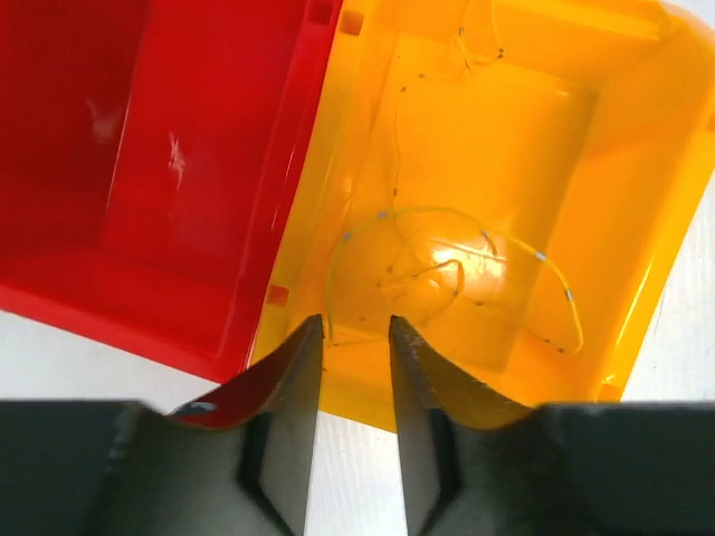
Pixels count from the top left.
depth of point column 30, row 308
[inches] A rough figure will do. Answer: 6
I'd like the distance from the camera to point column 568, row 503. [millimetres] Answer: 31
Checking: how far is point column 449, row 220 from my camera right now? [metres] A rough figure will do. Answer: 0.21
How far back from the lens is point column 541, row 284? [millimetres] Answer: 203
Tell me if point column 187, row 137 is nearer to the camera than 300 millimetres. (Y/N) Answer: Y
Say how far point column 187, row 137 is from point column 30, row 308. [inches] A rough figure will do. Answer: 4
